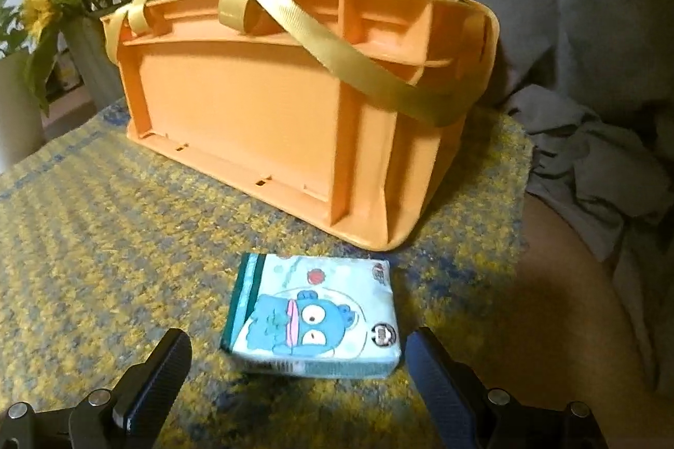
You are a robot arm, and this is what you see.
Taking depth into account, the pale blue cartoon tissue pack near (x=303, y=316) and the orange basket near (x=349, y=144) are 0.085 metres apart.
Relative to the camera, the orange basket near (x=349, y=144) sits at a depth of 0.152 metres.
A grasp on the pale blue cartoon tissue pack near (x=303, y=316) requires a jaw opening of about 0.068 metres.
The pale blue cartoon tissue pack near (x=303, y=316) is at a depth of 0.126 metres.
